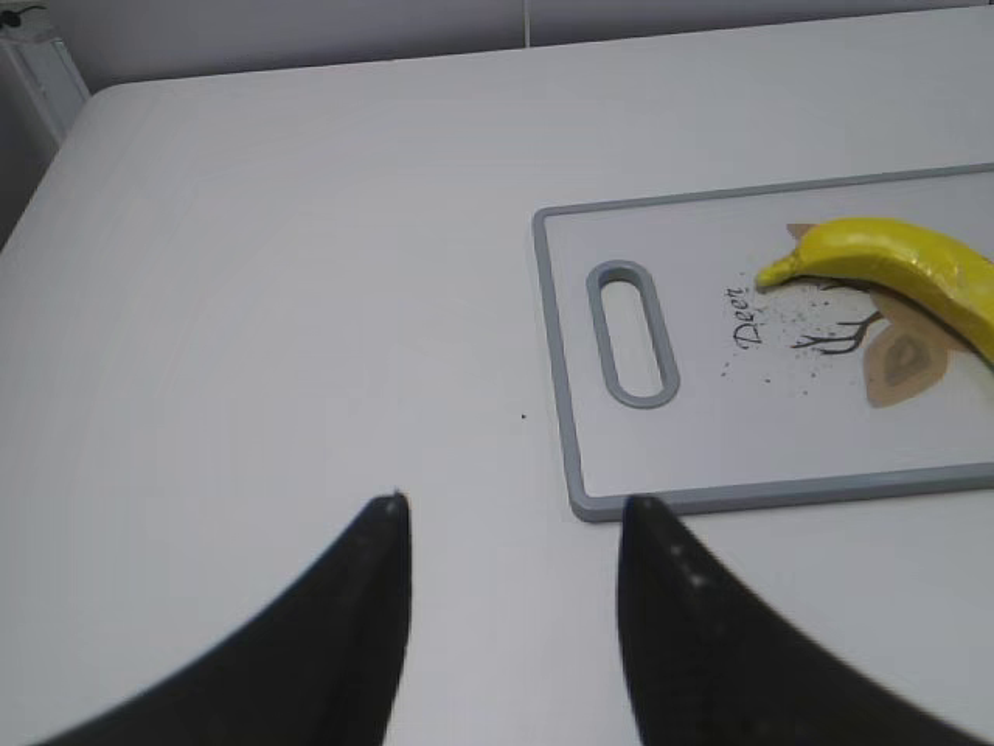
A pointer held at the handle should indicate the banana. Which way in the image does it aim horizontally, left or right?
Right.

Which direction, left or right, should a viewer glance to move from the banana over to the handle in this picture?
Left.

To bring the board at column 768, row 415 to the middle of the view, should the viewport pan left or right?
Right.

